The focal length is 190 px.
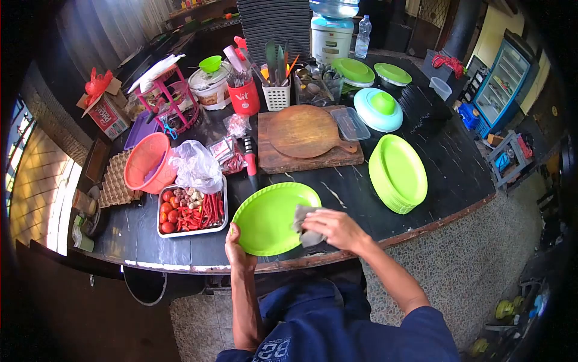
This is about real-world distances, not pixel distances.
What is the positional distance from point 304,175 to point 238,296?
1.428ft

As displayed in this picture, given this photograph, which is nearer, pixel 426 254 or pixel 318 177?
pixel 318 177

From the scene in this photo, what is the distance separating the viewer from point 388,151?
0.526 metres

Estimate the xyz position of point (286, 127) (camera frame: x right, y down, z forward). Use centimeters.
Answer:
(-1.4, -19.4, 67.0)

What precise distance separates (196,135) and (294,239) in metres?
0.624

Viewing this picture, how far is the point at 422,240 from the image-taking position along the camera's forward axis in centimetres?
125.8

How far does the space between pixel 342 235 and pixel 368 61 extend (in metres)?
1.088

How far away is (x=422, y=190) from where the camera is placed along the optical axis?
459mm

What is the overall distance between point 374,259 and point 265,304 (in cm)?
33.9

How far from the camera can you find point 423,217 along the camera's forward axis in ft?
1.768

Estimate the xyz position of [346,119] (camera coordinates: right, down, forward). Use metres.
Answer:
(0.228, -0.247, 0.700)

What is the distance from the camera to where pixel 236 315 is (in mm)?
340

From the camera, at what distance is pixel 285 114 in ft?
2.308

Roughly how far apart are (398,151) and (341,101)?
39.8 centimetres

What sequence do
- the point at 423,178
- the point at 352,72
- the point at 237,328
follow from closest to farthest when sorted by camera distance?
the point at 237,328
the point at 423,178
the point at 352,72

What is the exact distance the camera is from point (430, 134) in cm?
70.5

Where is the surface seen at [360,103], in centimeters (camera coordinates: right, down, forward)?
(30.0, -32.8, 70.1)

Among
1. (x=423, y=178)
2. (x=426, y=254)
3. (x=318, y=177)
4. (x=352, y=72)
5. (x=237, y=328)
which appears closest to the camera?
(x=237, y=328)

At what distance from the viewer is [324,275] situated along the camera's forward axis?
50.2 centimetres

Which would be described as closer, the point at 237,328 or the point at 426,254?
the point at 237,328

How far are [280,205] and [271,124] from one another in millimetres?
355

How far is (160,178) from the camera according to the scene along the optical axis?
0.581 metres

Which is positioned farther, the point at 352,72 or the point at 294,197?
the point at 352,72
